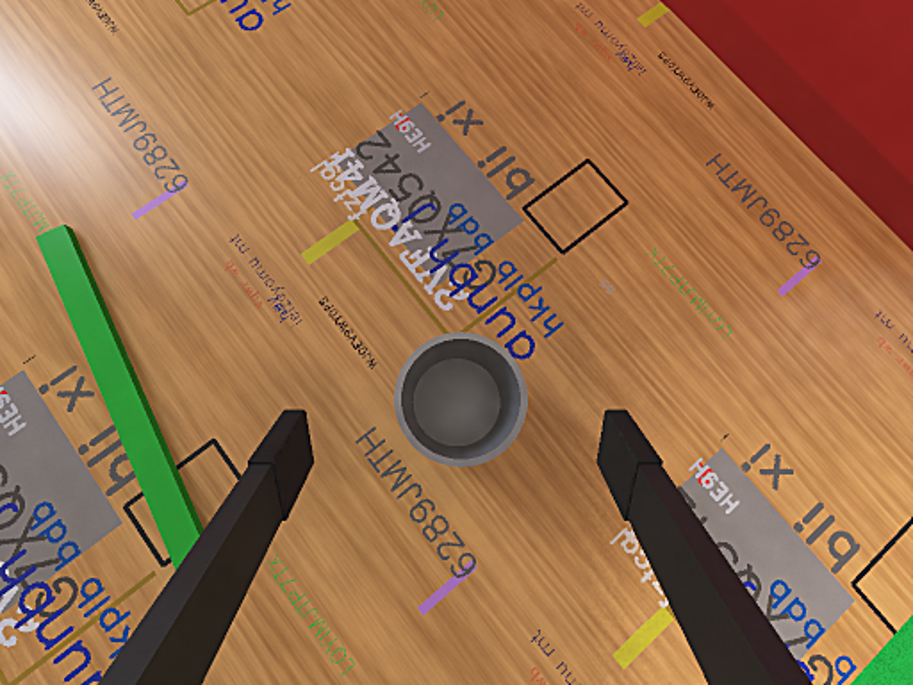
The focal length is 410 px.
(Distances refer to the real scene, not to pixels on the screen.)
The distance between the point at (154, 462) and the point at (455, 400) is 0.18 m.
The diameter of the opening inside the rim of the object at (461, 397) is 0.06 m.
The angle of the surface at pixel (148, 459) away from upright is 90 degrees.
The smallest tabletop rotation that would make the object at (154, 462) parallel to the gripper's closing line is 61 degrees.
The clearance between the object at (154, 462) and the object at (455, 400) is 0.14 m.
